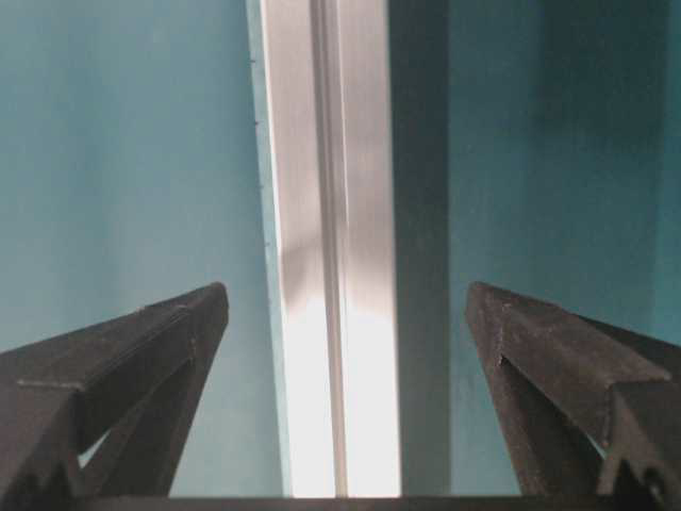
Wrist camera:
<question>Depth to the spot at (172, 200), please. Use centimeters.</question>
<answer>About 21.9 centimeters.</answer>
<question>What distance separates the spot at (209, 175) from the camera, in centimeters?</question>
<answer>About 21.6 centimeters.</answer>
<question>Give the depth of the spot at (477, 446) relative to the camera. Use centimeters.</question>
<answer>About 24.7 centimeters.</answer>
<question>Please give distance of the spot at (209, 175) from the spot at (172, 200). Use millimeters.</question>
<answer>About 14 millimeters.</answer>
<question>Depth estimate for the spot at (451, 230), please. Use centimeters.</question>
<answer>About 22.5 centimeters.</answer>
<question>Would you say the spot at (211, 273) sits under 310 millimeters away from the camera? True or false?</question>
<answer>True.</answer>
